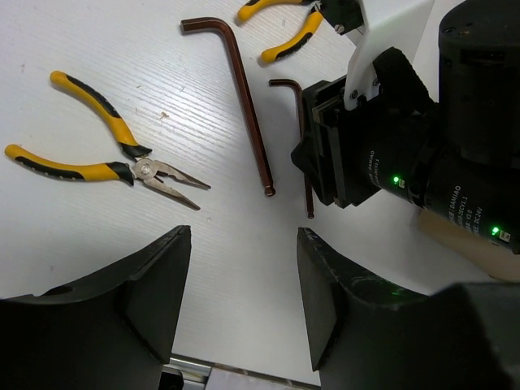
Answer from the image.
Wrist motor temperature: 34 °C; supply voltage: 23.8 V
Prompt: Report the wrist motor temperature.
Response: The wrist motor temperature is 34 °C.

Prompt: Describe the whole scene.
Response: A pale work surface holds yellow-and-black pliers on the left, two brown hex keys near the middle, and part of another yellow-and-black handled tool at the top. A black robot arm part with green lights reaches in from the right, partly covering the smaller hex key. Two dark gripper fingers frame the bottom of the view.

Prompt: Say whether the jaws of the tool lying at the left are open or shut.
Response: The jaws of the tool at the left are slightly open.

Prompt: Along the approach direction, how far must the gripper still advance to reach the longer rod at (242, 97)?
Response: The forward offset of the longer rod at (242, 97) from the gripper's fingertips along the tool axis is 186 mm.

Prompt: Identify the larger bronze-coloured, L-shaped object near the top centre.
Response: It is a hex key, also called an Allen key.

